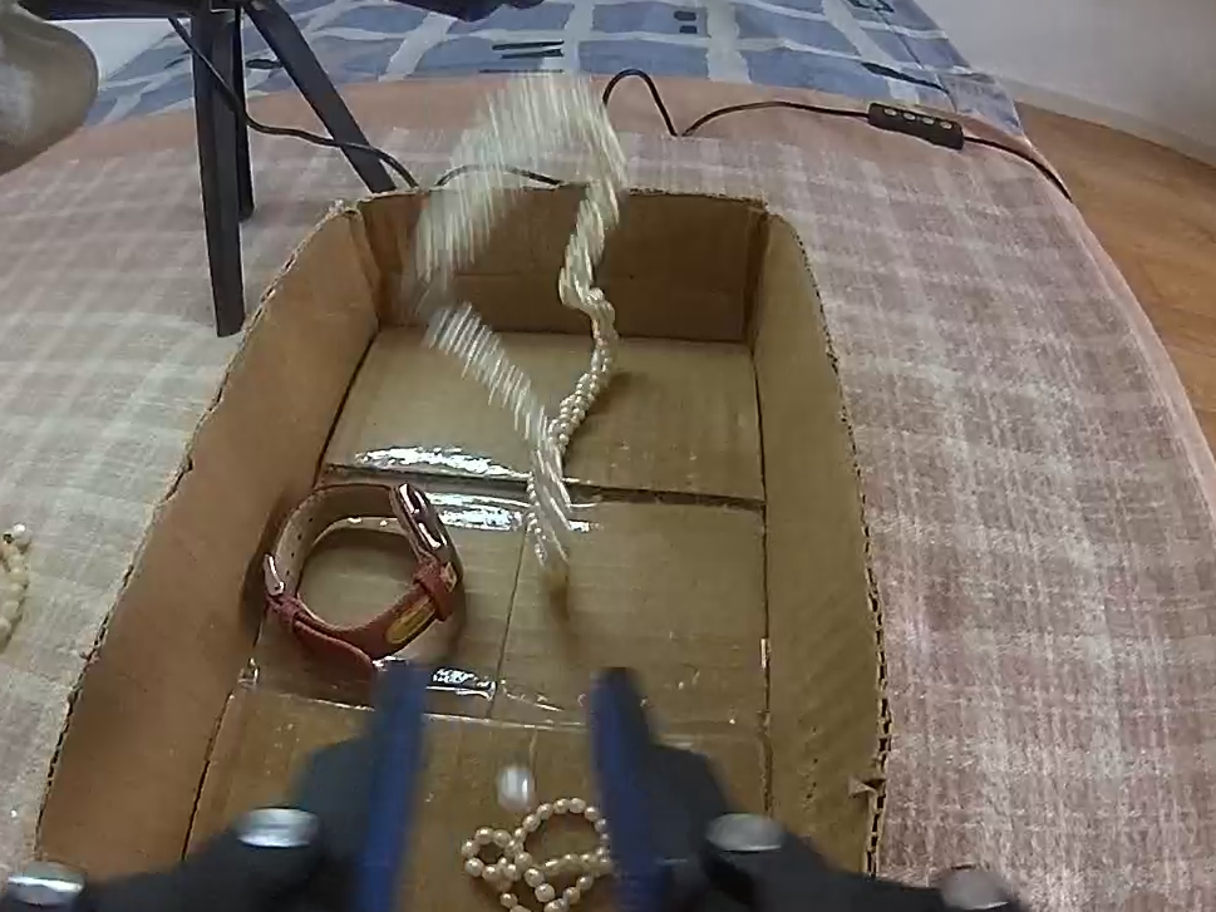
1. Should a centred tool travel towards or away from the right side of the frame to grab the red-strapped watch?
away from
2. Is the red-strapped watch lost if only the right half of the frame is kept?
yes
